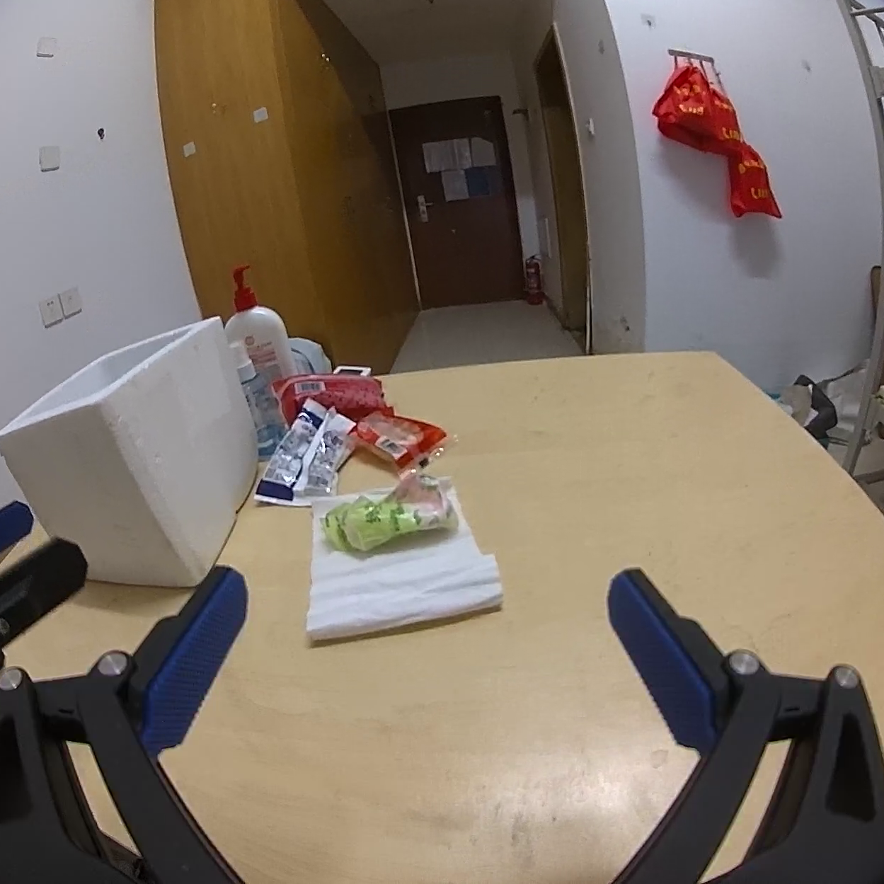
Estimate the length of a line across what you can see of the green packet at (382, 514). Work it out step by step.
Actual span ≈ 9.5 cm
Edge pixels: (323, 531), (447, 497)
Span in the image = √((447 - 323)² + (531 - 497)²) = 129 px
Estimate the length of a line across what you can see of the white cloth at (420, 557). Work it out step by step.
Actual span ≈ 11.7 cm
Edge pixels: (312, 570), (479, 550)
Span in the image = √((479 - 312)² + (570 - 550)²) = 168 px
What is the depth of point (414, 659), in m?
0.220
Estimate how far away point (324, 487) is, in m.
0.368
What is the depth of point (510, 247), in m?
3.736
